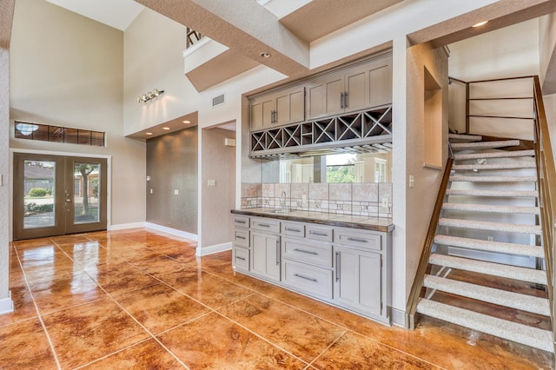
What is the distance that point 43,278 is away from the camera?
3777 millimetres

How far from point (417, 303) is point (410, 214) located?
0.84m

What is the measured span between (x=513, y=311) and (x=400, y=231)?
1447 mm

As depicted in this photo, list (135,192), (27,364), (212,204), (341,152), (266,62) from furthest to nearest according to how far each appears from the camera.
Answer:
(135,192)
(212,204)
(341,152)
(266,62)
(27,364)

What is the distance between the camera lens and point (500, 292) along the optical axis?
2.45 meters

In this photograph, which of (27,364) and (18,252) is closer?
(27,364)

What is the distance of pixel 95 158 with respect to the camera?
7.22 metres

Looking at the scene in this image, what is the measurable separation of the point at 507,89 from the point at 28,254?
899 cm

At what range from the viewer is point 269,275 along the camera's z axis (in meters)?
3.53

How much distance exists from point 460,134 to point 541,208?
2.37 metres

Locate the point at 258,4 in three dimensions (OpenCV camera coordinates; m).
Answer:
(-0.18, -1.68, 2.53)

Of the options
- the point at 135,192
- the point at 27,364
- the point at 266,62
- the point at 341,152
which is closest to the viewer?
the point at 27,364

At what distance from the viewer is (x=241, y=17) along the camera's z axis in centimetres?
236

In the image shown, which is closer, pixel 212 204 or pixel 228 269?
pixel 228 269

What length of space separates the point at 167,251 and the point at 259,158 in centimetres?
266

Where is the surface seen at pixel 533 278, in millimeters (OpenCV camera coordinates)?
(2216, 809, 2352)

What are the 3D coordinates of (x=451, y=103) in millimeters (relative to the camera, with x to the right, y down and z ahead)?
(3245, -1521, 5082)

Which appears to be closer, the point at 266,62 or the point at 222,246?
the point at 266,62

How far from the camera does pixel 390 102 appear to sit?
280cm

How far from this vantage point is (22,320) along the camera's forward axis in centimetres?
263

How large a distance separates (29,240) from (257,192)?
577 cm

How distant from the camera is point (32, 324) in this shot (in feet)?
8.38

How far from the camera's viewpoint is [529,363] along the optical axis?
2002 millimetres
